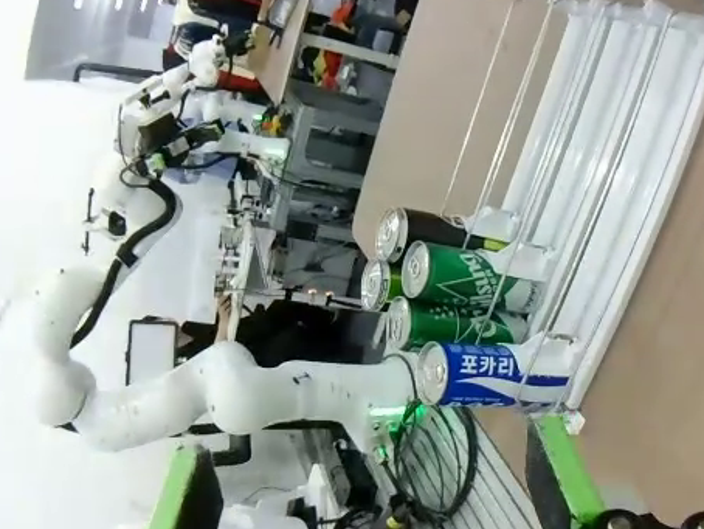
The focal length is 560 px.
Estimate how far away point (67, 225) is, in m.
3.622
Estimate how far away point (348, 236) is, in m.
2.881
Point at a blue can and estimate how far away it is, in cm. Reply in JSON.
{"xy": [458, 374], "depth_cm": 43.4}
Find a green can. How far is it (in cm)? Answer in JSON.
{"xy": [447, 275], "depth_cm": 48.8}
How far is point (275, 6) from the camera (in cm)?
242.1
